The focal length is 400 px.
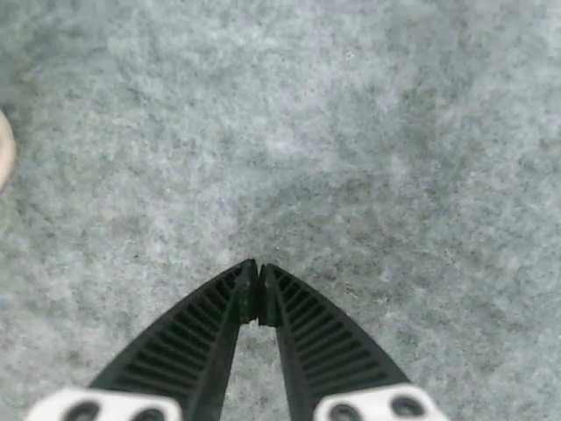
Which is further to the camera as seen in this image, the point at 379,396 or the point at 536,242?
the point at 536,242

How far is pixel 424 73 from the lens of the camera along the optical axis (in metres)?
0.134

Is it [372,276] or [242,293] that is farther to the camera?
[372,276]

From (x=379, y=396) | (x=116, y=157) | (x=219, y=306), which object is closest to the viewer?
(x=379, y=396)

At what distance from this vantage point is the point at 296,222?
13.9 cm

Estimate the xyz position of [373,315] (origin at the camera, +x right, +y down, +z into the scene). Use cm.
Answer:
(3.5, 3.9, 14.3)

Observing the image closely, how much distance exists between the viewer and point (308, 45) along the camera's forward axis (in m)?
0.132

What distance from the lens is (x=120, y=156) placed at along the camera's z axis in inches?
5.28

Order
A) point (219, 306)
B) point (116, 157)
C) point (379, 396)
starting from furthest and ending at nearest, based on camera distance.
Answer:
point (116, 157) > point (219, 306) > point (379, 396)

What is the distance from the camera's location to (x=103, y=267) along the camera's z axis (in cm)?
13.9

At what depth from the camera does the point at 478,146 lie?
13.8 centimetres

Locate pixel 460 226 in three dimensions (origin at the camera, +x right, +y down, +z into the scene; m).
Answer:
(0.065, 0.007, 0.141)

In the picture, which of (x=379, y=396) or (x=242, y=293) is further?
(x=242, y=293)

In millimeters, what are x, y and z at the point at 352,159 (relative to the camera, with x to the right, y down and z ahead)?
(26, -16, 137)

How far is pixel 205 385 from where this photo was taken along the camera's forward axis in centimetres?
8.1

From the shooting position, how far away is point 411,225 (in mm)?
141

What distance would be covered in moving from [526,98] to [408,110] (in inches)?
1.62

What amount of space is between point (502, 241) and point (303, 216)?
7.2cm

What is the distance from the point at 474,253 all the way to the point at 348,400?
93mm

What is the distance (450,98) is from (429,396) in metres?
0.106

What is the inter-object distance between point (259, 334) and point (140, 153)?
7.5cm

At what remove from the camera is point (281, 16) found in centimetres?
13.0

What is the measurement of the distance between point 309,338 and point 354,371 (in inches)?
0.53
